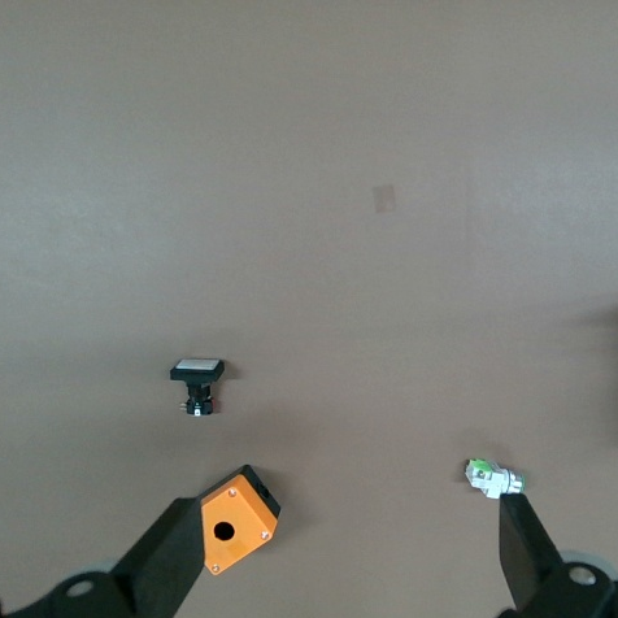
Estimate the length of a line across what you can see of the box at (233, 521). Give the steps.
Actual size ≈ 8.1 cm
Opposite edges: (210, 488), (253, 551)
Size in pixels = √((253 − 210)² + (551 − 488)²) = 76 px
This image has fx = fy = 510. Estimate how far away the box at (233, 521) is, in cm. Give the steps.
Depth = focal length × actual size ÷ size in pixels = 510 × 8.1 ÷ 76 = 54.4 cm
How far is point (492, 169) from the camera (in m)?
0.563
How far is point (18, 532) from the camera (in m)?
0.583
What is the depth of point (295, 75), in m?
0.543
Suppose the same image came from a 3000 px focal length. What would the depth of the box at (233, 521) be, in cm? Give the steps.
Depth = focal length × actual size ÷ size in pixels = 3000 × 8.1 ÷ 76 = 319.7 cm
